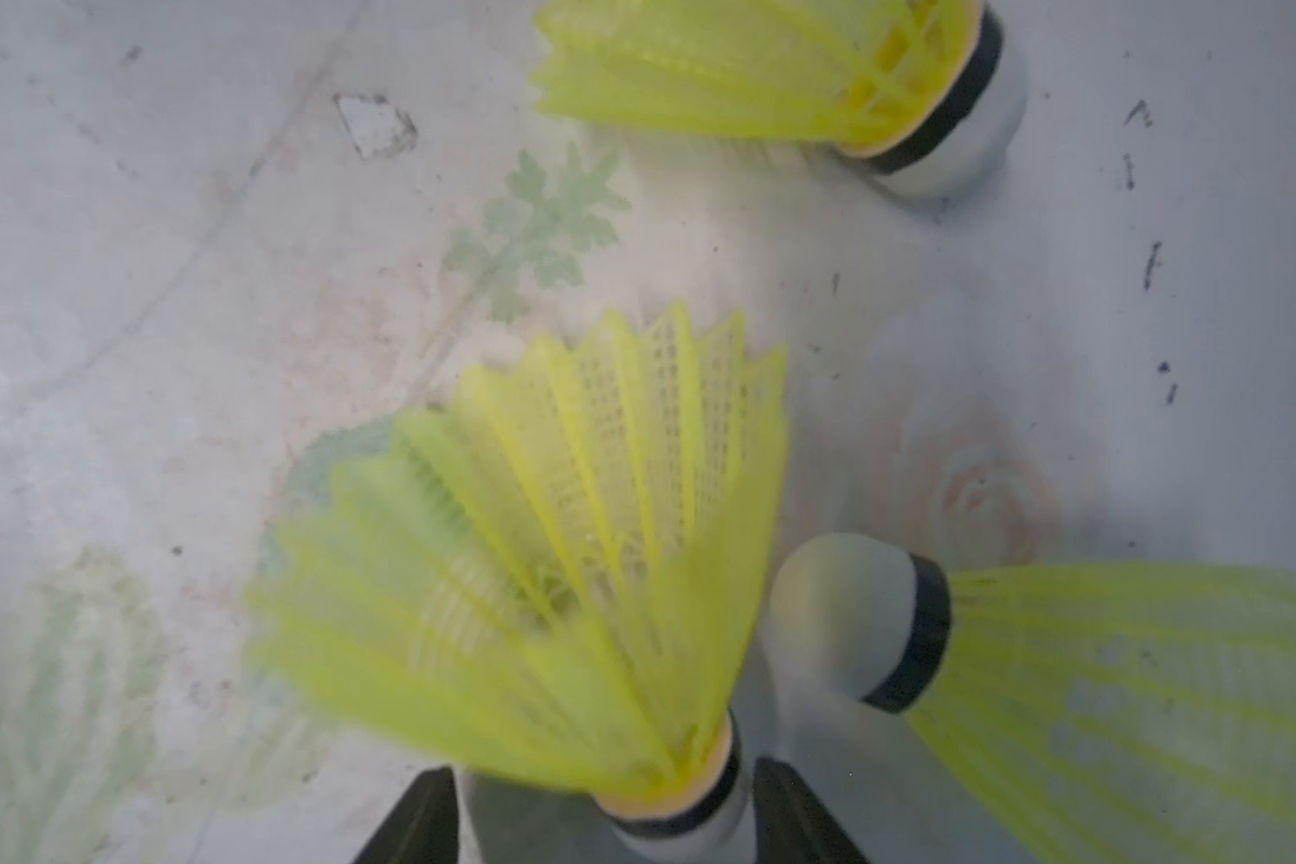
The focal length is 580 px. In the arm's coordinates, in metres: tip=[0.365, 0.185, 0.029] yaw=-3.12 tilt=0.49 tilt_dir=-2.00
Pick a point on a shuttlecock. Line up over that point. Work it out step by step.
Shuttlecock: pixel (838, 40)
Spot straight below the gripper: (568, 733)
Gap right in the picture: about 0.036 m
Gap up in the picture: about 0.110 m
Picture right, in the arm's axes = (cos(yaw), sin(yaw)) = (cos(-3.12), sin(-3.12)) = (-1.000, -0.022)
Picture up, in the arm's axes = (-sin(yaw), cos(yaw)) = (0.022, -1.000)
Move = gap right * picture right + gap up * picture up = 0.036 * (-1.000, -0.022) + 0.110 * (0.022, -1.000) = (-0.034, -0.111) m
Goal = tip + move = (0.365, 0.185) + (-0.034, -0.111) = (0.331, 0.074) m
Distance to move = sqrt((-0.034)^2 + (-0.111)^2) = 0.116 m
Lined up to begin with (within 0.02 m)? 0.116 >= 0.02, so no
